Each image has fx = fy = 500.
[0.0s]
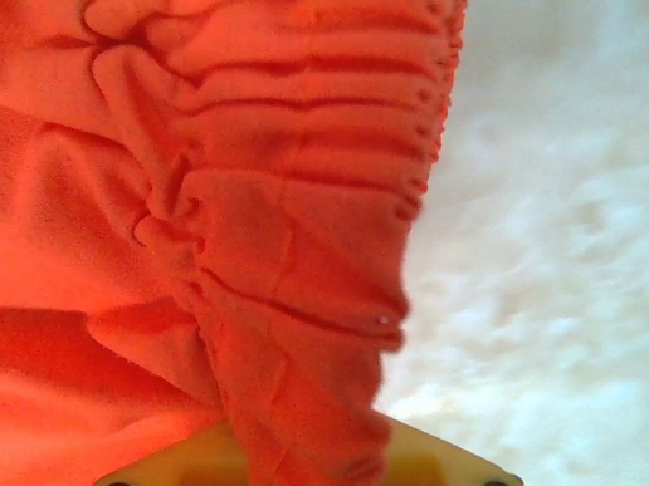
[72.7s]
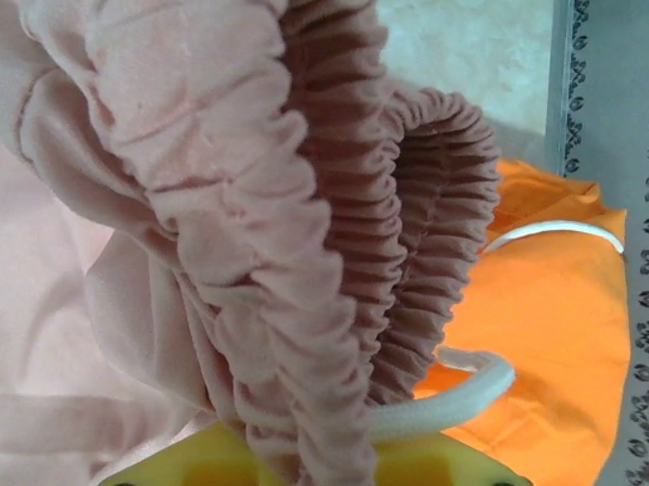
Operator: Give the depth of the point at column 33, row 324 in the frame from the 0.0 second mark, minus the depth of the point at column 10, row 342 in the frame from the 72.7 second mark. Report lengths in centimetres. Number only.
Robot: -11.6
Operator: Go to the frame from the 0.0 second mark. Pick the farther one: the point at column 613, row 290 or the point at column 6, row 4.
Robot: point at column 613, row 290
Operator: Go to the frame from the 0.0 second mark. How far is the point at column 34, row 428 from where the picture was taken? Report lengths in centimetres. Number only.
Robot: 13.9
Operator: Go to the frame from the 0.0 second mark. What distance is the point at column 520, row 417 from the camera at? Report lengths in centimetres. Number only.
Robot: 20.4
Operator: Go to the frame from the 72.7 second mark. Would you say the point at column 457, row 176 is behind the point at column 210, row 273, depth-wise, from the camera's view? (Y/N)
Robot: Y
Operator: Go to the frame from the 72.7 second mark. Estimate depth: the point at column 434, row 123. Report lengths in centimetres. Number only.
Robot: 9.5
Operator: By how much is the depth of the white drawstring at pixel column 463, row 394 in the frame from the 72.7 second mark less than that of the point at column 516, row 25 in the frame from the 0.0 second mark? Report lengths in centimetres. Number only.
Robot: 9.2
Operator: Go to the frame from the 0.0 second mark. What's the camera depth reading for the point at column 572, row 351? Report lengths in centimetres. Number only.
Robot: 20.5
